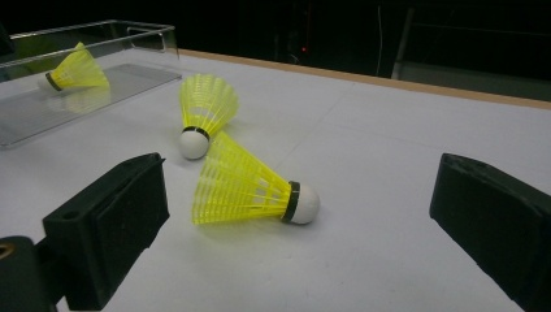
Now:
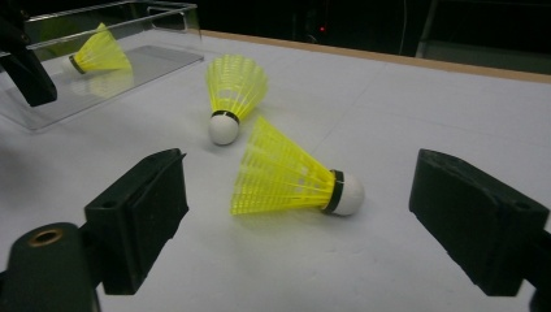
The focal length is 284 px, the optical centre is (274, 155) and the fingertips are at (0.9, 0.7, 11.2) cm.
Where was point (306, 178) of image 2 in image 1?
[263, 189]
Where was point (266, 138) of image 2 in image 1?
[225, 152]
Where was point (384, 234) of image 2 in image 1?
[337, 241]
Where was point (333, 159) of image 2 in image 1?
[296, 171]
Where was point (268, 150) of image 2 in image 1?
[226, 162]
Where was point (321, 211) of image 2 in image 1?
[280, 220]
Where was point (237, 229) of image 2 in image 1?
[199, 238]
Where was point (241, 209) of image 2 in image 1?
[202, 219]
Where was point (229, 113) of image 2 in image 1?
[199, 129]
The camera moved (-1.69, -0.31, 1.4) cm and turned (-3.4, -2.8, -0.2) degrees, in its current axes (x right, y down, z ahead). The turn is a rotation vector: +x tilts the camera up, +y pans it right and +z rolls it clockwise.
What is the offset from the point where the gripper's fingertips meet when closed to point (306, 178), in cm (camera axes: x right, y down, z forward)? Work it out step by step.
Match in image 1: (263, 189)
Lens distortion: small
Corrected for the turn = (263, 189) rotated by (3.4, 2.8, 0.2) degrees = (277, 172)
Shift in x = 277 - 306 = -29 px
Pixels from centre = 277 - 274 = 3 px
Depth = (focal length · move right - pixels from centre · move ahead) / shift = (284 · (-1.69) - 3 · 1.4) / (-29) = (-479.96 - 4.2) / (-29) = -484.16 / (-29) = 16.7 cm
Right of the camera = (x - centre x) · depth / focal length = (306 - 274) · 16.7 / 284 = 1.9 cm
Down from the camera = (y - centre y) · depth / focal length = (178 - 155) · 16.7 / 284 = 1.4 cm
From the fingertips = (right, down, depth) - fingertips = (1.9, 1.4, 16.7) - (0.9, 0.7, 11.2) = (1.0, 0.7, 5.5) cm
Between the fingers? no
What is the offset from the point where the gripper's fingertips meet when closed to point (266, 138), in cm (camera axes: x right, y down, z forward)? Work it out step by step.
Match in image 1: (225, 152)
Lens distortion: small
Corrected for the turn = (225, 152) rotated by (3.4, 2.8, 0.2) degrees = (239, 135)
Shift in x = 239 - 266 = -27 px
Pixels from centre = 239 - 274 = -35 px
Depth = (focal length · move right - pixels from centre · move ahead) / shift = (284 · (-1.69) - (-35) · 1.4) / (-27) = (-479.96 - (-49)) / (-27) = -430.96 / (-27) = 16.0 cm
Right of the camera = (x - centre x) · depth / focal length = (266 - 274) · 16.0 / 284 = -0.5 cm
Down from the camera = (y - centre y) · depth / focal length = (138 - 155) · 16.0 / 284 = -1.0 cm
From the fingertips = (right, down, depth) - fingertips = (-0.5, -1.0, 16.0) - (0.9, 0.7, 11.2) = (-1.4, -1.7, 4.8) cm
Between the fingers? no
